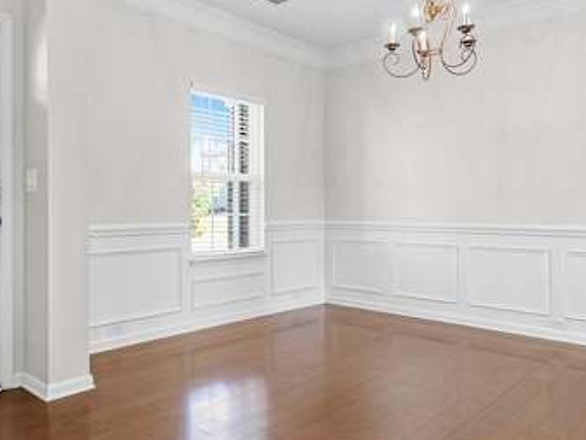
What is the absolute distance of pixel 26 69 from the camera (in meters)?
2.92

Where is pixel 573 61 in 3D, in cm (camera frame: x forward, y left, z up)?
(428, -218, 125)

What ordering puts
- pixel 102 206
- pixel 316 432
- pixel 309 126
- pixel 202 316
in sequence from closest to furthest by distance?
pixel 316 432
pixel 102 206
pixel 202 316
pixel 309 126

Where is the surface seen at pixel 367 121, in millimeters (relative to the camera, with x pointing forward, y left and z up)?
(5478, -759, 1022)

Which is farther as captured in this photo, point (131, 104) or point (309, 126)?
point (309, 126)

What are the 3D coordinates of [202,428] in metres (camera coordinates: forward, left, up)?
(2.57, 0.45, -1.01)

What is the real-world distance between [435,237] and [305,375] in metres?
2.23

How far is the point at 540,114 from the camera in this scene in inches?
175

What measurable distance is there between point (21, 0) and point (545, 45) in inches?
155

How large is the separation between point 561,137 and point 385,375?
2424mm

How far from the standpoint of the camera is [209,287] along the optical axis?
4663mm

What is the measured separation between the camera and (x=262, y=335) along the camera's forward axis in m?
4.38

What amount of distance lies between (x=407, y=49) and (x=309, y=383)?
11.2ft

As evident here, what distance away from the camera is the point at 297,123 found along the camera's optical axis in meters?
5.53

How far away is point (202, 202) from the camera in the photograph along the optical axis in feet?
15.4

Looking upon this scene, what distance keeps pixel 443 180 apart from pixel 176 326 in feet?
9.02

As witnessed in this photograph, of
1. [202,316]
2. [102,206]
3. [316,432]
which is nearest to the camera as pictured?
[316,432]

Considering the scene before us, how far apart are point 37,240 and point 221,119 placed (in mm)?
2349

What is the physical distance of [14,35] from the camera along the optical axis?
2.91 m

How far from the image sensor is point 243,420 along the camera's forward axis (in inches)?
106

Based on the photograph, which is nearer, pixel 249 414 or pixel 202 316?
pixel 249 414

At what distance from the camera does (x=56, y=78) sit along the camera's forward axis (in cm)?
281

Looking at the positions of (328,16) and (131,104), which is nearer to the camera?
(131,104)
